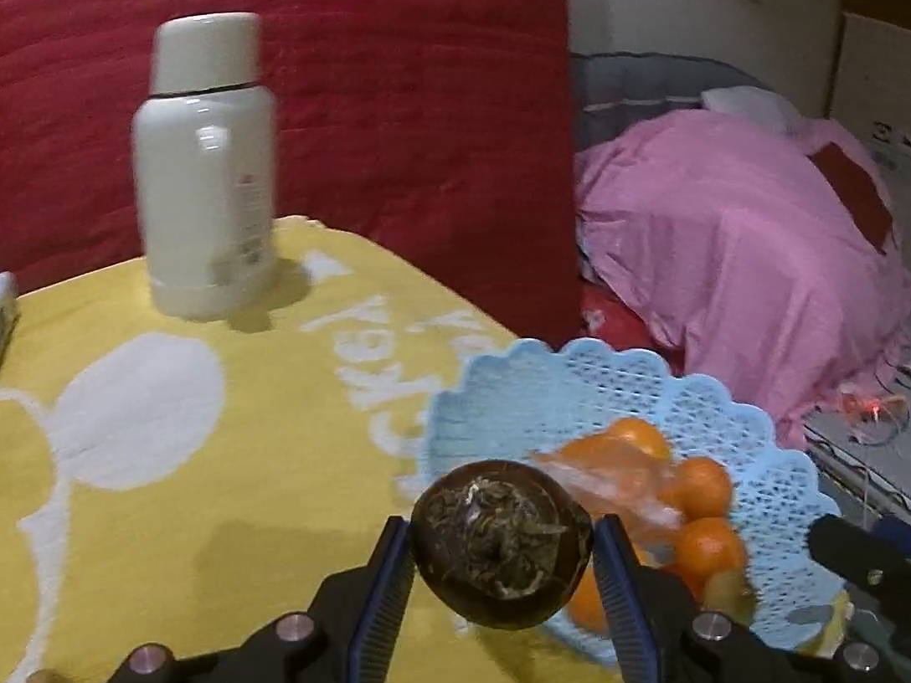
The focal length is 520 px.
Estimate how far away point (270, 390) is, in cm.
30.9
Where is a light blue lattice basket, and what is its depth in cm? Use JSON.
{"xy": [718, 431], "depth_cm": 30.0}
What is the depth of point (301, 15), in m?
0.69
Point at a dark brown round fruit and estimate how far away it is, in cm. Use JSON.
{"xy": [501, 544], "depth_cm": 10.9}
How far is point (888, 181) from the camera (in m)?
2.57
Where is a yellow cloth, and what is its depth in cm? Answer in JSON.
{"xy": [115, 515], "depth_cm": 21.1}
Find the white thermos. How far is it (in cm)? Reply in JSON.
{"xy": [208, 163], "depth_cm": 28.0}
